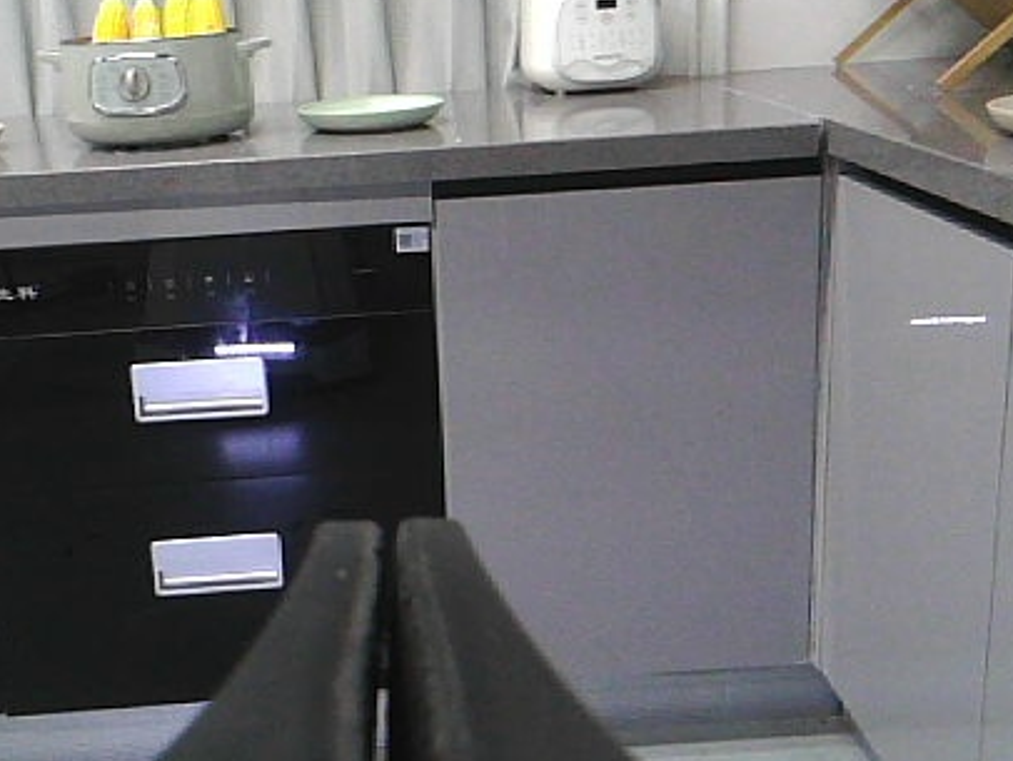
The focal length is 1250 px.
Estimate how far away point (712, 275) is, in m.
1.47
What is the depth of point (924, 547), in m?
1.26
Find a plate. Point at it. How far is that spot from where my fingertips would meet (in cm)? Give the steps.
Where the fingertips would meet: at (395, 616), depth ≈ 12.0 cm
Plate: at (355, 116), depth ≈ 154.7 cm
Ahead = object depth − fingertip depth = 154.7 − 12.0 = 142.7 cm
Right of the fingertips ≈ -4.8 cm
Down from the fingertips ≈ -26.5 cm
Distance = √(ahead² + right² + down²) = √(142.7² + (-4.8)² + (-26.5)²) = 145.2 cm
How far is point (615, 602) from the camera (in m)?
1.60
